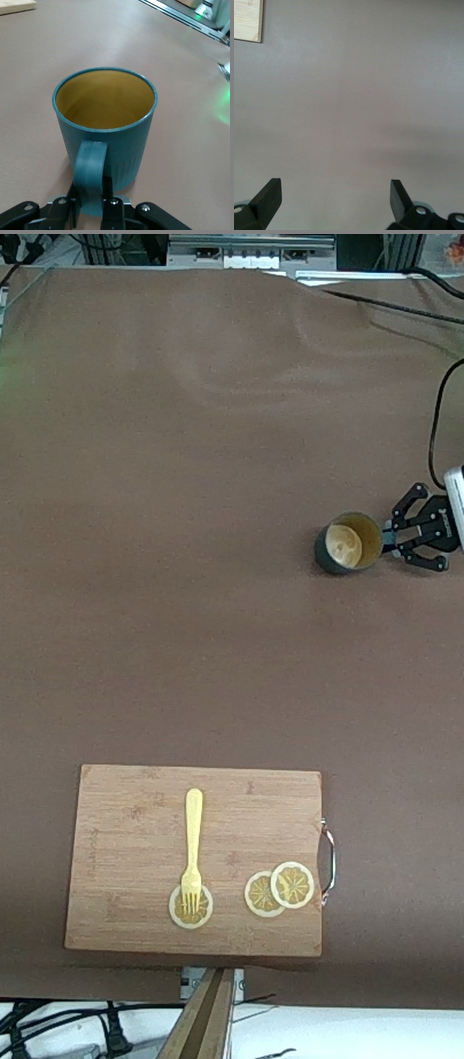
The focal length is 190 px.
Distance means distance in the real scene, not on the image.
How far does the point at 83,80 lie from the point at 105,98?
0.029 m

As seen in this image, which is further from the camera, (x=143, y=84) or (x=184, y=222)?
(x=184, y=222)

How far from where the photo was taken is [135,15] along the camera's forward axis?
3.089 feet

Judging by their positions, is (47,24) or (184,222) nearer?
(184,222)

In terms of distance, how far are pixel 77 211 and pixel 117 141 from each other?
2.44 inches

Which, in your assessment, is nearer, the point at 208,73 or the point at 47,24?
the point at 47,24

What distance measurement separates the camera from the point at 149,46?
644mm

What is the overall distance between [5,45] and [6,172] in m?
0.251

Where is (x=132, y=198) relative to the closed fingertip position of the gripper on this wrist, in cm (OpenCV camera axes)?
(4.0, 2.8, 4.3)

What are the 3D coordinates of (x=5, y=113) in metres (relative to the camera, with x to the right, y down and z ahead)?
(-0.134, -0.001, 0.217)

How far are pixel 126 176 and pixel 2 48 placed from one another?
0.993ft

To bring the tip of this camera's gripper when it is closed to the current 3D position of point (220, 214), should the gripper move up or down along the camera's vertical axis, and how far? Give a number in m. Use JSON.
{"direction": "down", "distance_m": 0.061}

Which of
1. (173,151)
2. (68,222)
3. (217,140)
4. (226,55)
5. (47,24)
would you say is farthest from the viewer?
(226,55)

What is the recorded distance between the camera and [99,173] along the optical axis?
0.111 metres

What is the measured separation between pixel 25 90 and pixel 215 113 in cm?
41.5

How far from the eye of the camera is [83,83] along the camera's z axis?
0.166 metres

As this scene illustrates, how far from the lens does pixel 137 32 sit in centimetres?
71.8

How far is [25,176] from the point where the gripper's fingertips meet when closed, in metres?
0.069

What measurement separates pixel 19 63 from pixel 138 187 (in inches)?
10.40

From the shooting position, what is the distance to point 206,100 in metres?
0.487

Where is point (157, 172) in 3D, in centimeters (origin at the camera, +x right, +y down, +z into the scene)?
(5.6, 7.6, 24.7)

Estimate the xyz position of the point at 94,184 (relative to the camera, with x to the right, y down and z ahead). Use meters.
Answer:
(-0.012, 0.042, 0.112)

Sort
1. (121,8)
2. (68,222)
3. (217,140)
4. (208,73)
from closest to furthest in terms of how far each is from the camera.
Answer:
(68,222) → (217,140) → (208,73) → (121,8)

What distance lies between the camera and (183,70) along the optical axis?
0.590 metres

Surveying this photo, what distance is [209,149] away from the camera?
33.3 cm

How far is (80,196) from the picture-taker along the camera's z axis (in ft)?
0.408

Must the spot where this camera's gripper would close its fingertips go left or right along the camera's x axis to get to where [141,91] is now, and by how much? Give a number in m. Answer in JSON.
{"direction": "right", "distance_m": 0.043}
